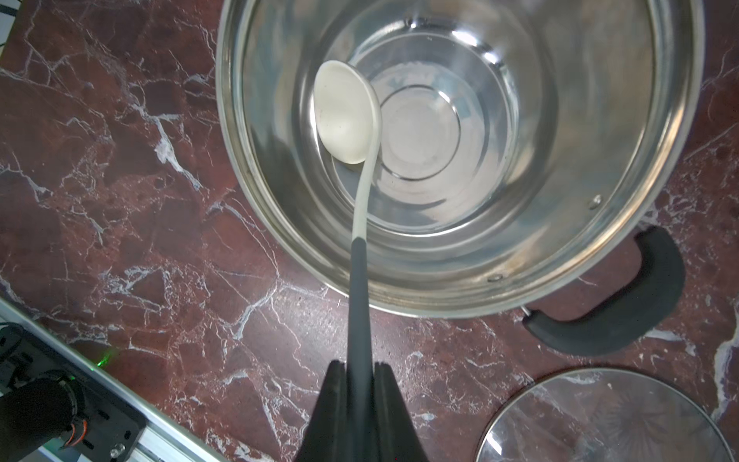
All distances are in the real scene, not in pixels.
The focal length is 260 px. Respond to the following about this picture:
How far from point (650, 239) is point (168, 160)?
15.88 inches

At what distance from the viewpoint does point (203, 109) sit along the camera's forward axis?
27.4 cm

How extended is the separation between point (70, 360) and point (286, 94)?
1.280 feet

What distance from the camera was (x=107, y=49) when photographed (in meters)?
0.277

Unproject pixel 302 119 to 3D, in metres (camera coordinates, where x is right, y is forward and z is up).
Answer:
(-0.058, 0.222, 0.089)

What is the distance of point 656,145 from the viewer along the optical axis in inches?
5.71

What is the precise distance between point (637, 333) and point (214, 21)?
0.416 meters

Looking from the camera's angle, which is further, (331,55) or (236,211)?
(236,211)

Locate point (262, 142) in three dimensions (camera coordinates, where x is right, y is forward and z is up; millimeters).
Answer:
(-74, 178, 57)

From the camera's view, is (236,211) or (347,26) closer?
(347,26)

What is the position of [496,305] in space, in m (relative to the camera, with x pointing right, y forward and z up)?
(0.072, 0.151, -0.039)

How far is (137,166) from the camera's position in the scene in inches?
11.16

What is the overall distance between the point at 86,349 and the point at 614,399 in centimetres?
58.0

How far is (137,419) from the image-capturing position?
0.298 meters

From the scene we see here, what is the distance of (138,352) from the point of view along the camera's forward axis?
0.982 ft

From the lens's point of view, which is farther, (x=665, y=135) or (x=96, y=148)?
(x=96, y=148)

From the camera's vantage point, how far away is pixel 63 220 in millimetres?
294

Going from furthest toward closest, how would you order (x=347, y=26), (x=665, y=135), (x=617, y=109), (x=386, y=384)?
(x=347, y=26) → (x=617, y=109) → (x=665, y=135) → (x=386, y=384)

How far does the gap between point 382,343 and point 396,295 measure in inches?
5.46

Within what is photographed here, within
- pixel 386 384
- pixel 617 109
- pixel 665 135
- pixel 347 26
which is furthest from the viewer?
pixel 347 26

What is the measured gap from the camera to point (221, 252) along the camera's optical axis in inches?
11.17

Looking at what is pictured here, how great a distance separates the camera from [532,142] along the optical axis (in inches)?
9.02

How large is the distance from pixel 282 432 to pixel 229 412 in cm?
6.4
